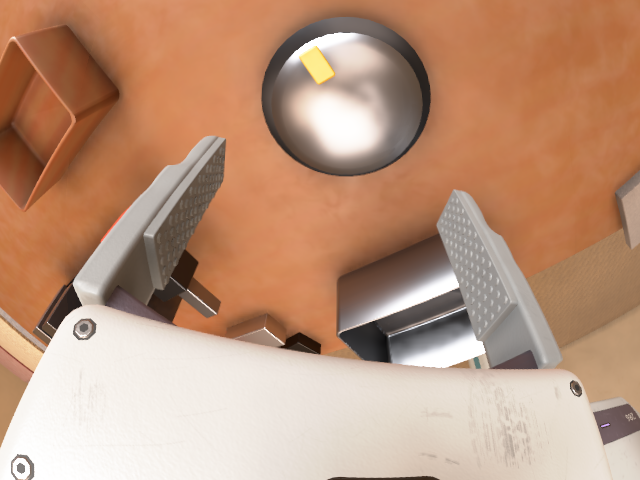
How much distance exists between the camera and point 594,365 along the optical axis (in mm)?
1680

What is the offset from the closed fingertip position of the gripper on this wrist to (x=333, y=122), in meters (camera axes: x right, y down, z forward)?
(0.002, -0.068, 0.103)

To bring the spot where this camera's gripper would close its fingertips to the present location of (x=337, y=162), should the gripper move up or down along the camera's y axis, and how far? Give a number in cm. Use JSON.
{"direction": "up", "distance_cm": 4.0}

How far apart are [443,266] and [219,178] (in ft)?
0.87

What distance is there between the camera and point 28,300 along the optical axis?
1.752 feet

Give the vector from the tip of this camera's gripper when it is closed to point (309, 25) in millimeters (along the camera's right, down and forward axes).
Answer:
(-17, -147, 79)

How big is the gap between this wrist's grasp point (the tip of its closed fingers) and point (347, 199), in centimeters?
20.6

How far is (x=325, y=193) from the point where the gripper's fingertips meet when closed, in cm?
20.2

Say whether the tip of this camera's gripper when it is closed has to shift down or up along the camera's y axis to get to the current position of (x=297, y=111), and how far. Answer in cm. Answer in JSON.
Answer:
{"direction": "up", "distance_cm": 7.6}

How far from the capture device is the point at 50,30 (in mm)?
192

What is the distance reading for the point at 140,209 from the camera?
8.3 centimetres

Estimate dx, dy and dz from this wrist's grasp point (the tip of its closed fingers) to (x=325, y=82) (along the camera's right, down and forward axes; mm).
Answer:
(-5, -94, 83)

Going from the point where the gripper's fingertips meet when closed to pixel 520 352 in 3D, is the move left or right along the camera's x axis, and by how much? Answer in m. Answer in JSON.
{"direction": "right", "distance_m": 0.052}

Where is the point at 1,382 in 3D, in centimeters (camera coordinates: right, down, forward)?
(-203.6, 91.1, 121.2)

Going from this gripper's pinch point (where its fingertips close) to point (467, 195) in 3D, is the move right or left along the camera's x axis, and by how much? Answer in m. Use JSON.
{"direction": "right", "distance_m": 0.059}

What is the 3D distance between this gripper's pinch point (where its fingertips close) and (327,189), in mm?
200

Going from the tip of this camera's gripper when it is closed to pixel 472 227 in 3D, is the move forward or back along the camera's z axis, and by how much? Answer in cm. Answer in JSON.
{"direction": "back", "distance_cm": 2.3}

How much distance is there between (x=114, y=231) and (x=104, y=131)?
318 millimetres

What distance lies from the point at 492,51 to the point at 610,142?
0.671 ft

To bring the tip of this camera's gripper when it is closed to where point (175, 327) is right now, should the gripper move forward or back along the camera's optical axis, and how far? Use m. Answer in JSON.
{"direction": "back", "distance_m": 0.096}
